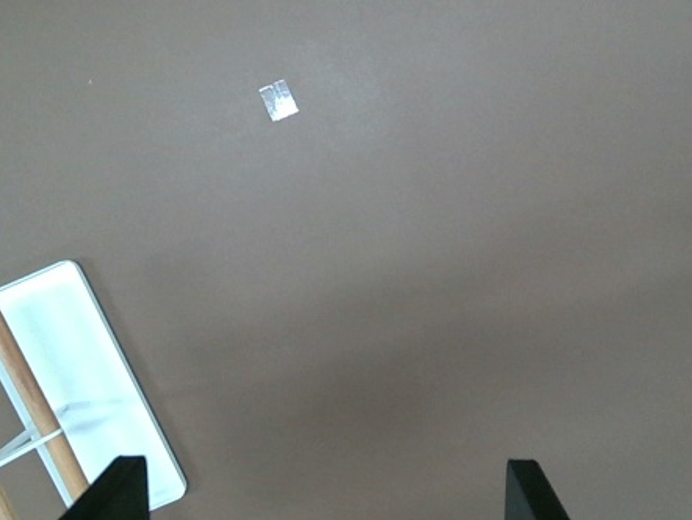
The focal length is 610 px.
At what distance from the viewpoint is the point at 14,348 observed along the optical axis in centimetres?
45.5

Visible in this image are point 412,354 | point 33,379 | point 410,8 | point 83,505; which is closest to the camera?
point 83,505

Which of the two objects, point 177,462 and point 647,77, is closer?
point 647,77

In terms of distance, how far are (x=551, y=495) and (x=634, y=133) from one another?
48.2cm

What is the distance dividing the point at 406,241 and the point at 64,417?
349 mm

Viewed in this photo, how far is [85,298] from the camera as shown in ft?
1.792

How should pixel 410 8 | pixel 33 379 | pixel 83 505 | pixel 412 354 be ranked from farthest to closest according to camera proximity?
pixel 412 354, pixel 410 8, pixel 33 379, pixel 83 505

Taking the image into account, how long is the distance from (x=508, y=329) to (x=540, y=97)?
0.210 meters

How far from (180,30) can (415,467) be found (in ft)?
1.464

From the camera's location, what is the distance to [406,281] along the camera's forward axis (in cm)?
54.8

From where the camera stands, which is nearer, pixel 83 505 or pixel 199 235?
pixel 83 505

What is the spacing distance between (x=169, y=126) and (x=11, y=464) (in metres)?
0.345

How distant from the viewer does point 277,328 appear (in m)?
0.554

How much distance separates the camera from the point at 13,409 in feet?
1.852

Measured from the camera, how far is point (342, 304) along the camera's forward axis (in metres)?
0.551

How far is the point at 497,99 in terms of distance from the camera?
1.720ft

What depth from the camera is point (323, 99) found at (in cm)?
52.5

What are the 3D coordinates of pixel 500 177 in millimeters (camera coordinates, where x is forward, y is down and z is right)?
(534, -73, 138)

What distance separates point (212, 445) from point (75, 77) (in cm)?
34.9

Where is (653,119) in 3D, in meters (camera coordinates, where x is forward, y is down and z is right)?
(0.527, -0.125, 0.275)

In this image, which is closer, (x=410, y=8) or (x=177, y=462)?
(x=410, y=8)

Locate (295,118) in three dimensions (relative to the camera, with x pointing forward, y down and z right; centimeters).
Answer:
(52.7, -12.4, -4.4)

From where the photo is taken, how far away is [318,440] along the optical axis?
22.43 inches
